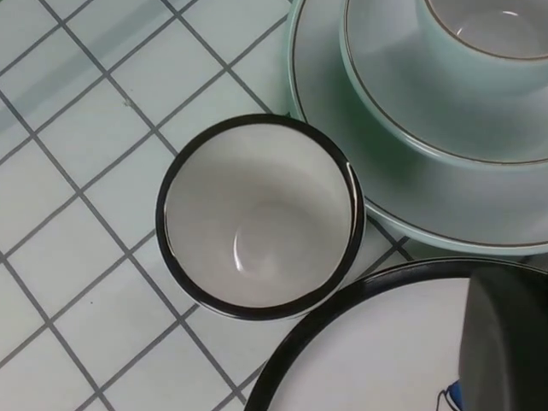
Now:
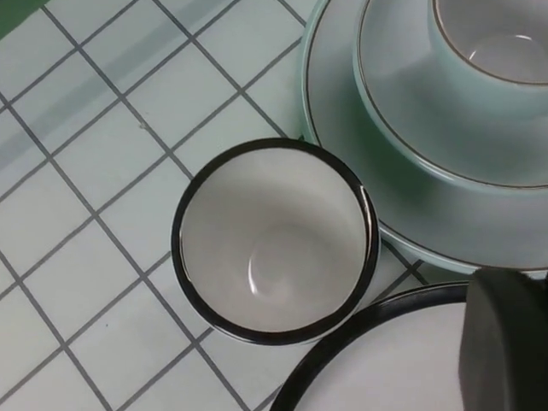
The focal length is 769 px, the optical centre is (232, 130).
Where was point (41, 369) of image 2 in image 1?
[25, 346]
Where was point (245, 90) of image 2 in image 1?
[231, 66]
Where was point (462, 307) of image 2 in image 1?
[447, 283]
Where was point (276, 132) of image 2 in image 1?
[261, 109]
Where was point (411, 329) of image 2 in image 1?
[396, 305]
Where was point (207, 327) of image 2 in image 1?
[193, 304]
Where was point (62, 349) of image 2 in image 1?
[47, 326]
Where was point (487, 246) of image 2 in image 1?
[472, 222]
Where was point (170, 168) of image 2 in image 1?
[155, 145]
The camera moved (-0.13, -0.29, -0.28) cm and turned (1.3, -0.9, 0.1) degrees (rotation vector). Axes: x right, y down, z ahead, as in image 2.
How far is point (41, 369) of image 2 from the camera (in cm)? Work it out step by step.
Same point in image 1: (25, 346)
Lens distortion: small
Without the rotation = (25, 346) rotated by (-1.3, 0.9, -0.1) degrees = (37, 364)
Disparity in y = 364 − 369 = -5 px, too small to triangulate
Estimated depth ≈ 35.5 cm
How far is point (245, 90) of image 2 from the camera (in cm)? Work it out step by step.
Same point in image 1: (231, 66)
Lens distortion: small
Without the rotation = (231, 66) rotated by (-1.3, 0.9, -0.1) degrees = (243, 84)
Disparity in y = 84 − 90 = -6 px, too small to triangulate
Estimated depth ≈ 38.4 cm
